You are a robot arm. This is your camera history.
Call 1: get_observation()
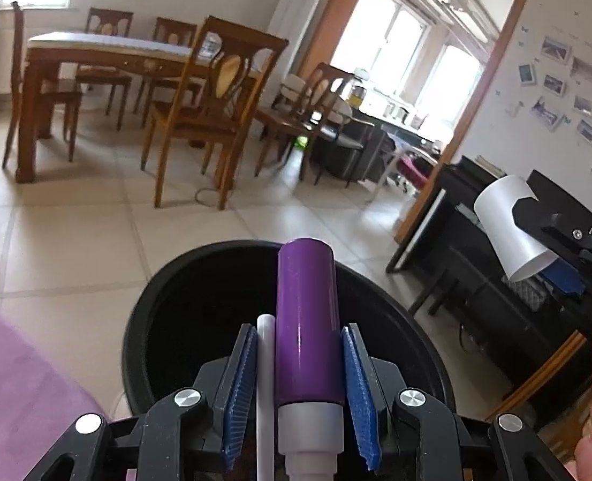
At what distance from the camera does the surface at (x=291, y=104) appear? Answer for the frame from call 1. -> That's 3.04 m.
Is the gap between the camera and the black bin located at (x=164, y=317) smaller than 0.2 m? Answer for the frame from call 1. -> No.
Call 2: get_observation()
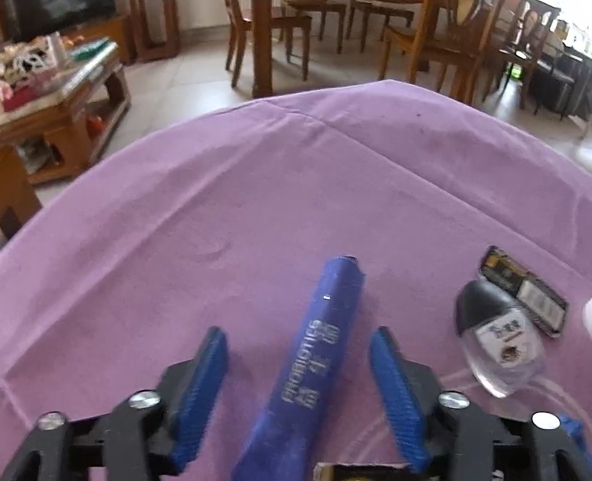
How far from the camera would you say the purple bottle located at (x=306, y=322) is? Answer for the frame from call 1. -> 0.12 m, roughly.
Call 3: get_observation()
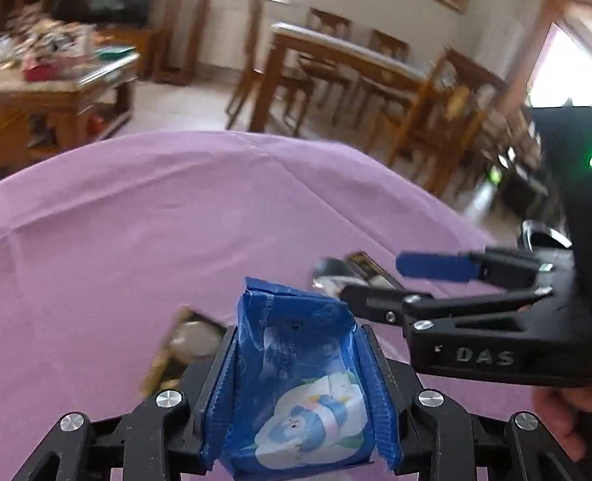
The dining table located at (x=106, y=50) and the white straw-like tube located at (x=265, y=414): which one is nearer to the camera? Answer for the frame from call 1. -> Closer: the white straw-like tube
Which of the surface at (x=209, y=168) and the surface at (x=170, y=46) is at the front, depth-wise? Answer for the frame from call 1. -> It looks like the surface at (x=170, y=46) is nearer.
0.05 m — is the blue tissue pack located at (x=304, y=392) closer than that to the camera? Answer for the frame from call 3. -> No.
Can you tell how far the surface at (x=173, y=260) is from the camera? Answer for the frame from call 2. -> The camera is 0.15 m from the surface at (x=173, y=260).
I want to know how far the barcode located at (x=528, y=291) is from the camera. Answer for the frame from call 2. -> I'd say 0.14 m.
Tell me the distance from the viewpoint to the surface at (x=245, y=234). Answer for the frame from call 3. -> Roughly 0.24 m from the viewpoint.
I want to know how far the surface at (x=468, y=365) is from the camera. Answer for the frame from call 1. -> I'd say 1.65 m.
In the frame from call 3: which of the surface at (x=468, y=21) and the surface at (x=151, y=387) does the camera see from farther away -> It would be the surface at (x=468, y=21).
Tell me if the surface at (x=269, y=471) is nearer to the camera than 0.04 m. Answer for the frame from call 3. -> No.
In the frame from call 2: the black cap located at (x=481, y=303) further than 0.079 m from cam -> Yes.
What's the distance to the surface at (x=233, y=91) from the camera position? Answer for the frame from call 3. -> Roughly 3.03 m.
